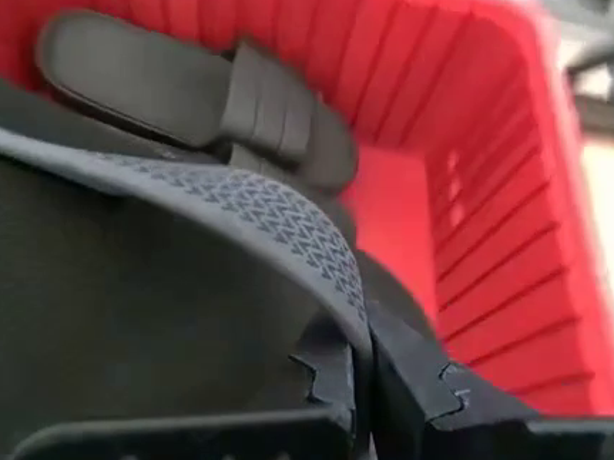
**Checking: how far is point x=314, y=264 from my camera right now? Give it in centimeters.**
8.7 centimeters

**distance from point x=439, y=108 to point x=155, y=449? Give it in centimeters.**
47.5 centimeters

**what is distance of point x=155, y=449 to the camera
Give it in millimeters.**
35 millimeters

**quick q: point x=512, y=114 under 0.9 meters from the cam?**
Yes

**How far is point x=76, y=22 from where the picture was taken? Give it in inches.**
14.9 inches

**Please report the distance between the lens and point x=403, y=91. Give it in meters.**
0.454 meters

